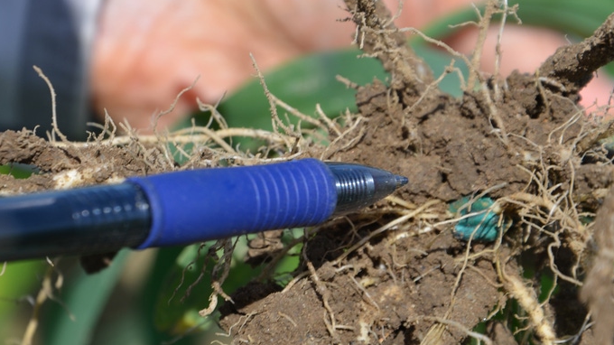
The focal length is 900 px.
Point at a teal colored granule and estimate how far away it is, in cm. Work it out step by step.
Position in the image: (476, 221)
Opposite edges: (453, 201), (497, 236)
Size in pixels = sqrt((497 - 453)^2 + (236 - 201)^2) = 56 px
Actual size: about 1.0 cm
Depth = focal length * actual size / size in pixels = 900 * 1.0 / 56 = 16.1 cm
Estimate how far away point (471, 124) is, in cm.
16.6
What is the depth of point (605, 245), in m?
0.14
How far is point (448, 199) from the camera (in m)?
0.16
